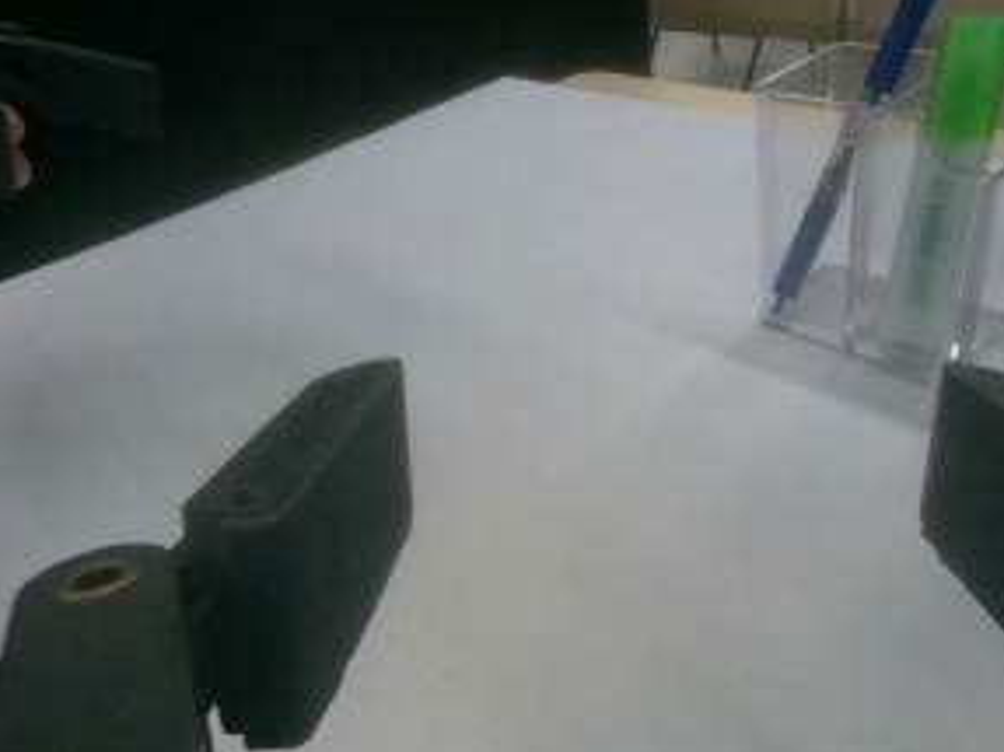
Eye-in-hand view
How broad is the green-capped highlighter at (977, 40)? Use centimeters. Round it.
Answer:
2 cm.
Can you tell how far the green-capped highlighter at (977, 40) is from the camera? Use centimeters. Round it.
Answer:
25 cm.
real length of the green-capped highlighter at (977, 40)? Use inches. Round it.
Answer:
5 in.
